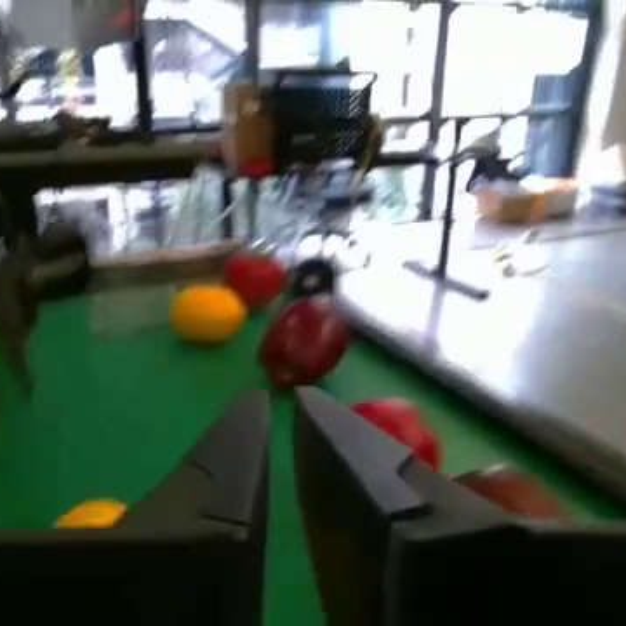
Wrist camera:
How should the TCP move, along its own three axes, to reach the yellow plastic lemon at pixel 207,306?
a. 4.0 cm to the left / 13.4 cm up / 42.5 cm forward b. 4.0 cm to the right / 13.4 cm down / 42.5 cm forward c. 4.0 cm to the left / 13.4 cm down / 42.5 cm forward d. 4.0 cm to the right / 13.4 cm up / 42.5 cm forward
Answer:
c
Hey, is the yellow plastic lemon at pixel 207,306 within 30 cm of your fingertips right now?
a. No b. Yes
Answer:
a
